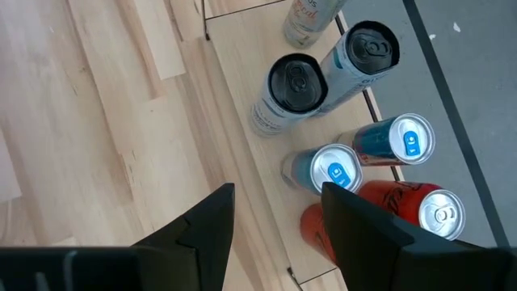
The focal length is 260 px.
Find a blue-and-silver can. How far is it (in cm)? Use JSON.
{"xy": [396, 141], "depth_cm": 26.4}
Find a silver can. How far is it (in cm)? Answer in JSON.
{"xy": [325, 164], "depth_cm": 25.1}
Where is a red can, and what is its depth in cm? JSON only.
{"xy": [315, 235], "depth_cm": 31.2}
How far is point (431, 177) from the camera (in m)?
1.37
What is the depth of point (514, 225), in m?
1.42
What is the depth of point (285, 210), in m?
0.37
